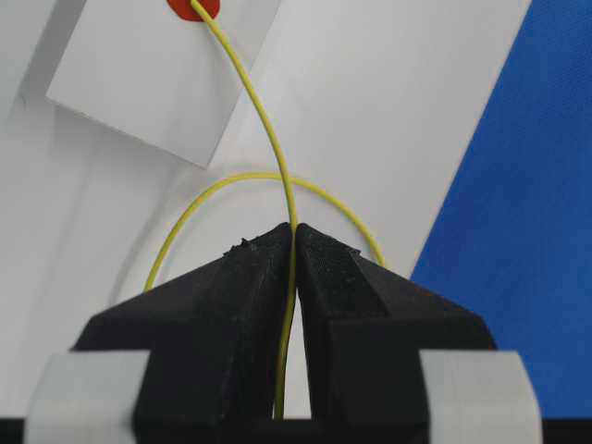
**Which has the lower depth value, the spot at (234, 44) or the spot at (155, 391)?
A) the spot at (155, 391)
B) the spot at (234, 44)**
A

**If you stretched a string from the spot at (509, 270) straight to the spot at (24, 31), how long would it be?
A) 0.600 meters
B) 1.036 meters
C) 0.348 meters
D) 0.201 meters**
D

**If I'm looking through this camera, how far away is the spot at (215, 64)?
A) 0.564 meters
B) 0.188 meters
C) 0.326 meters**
B

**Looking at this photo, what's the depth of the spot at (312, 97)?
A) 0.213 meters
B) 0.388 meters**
A

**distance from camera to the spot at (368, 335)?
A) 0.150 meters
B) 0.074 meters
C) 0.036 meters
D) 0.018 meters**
B

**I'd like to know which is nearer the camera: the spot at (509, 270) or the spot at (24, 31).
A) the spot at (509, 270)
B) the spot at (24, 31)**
B

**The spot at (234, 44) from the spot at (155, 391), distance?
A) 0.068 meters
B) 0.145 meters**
B

